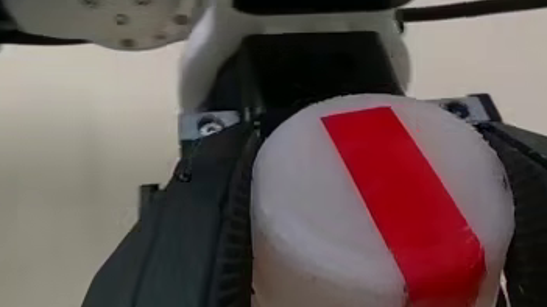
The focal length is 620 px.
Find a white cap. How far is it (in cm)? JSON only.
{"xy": [384, 203], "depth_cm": 8.2}
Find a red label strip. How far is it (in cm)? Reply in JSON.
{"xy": [438, 254], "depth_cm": 7.7}
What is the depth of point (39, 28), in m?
0.201
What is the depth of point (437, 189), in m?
0.084
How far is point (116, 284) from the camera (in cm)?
6.5
